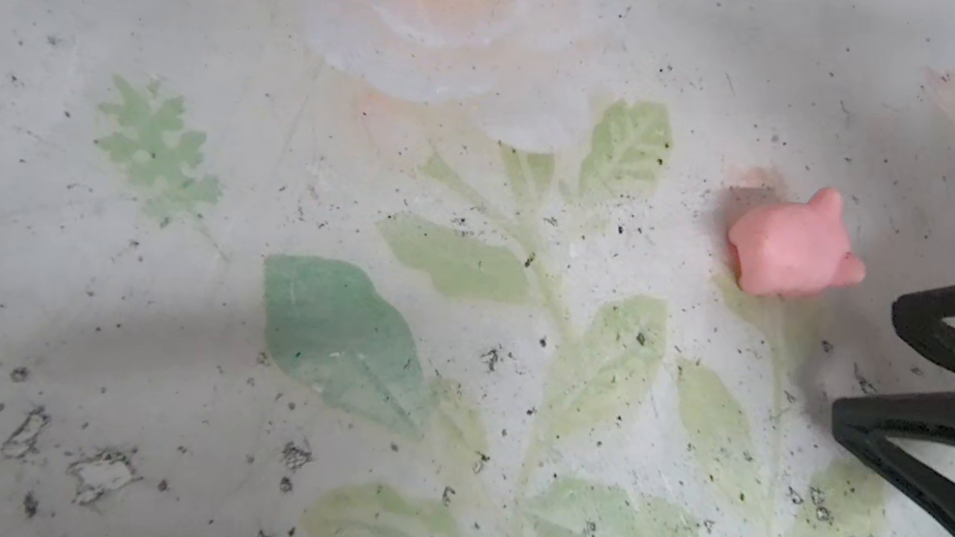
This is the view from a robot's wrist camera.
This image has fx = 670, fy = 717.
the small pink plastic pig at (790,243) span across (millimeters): 40
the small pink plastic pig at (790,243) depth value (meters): 0.22
